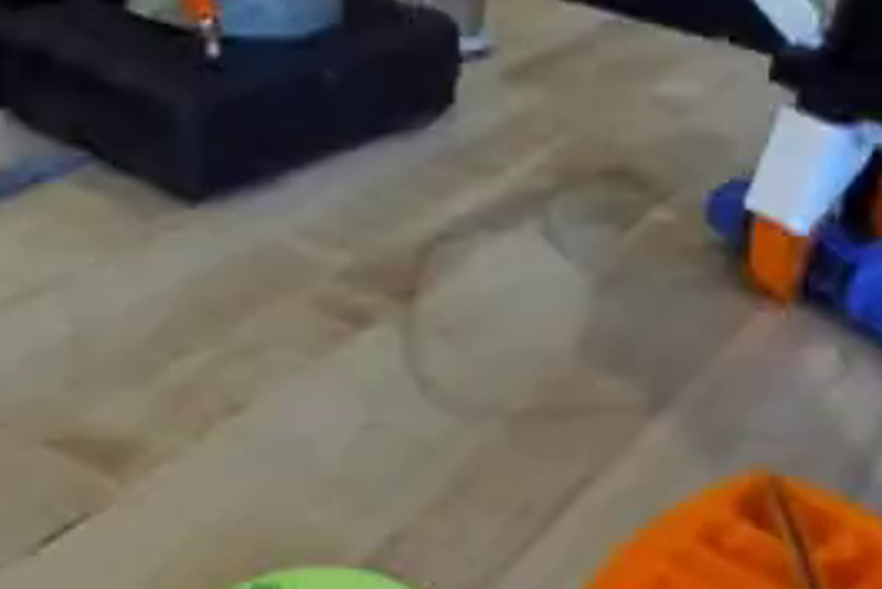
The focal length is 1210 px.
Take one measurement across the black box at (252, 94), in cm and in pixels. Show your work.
Actual span ≈ 26.6 cm
Endpoints: (9, 108), (457, 83)
Span in pixels = √((457 - 9)² + (108 - 83)²) = 449 px
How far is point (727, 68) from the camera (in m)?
0.930
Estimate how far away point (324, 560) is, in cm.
42.7
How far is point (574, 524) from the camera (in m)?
0.458
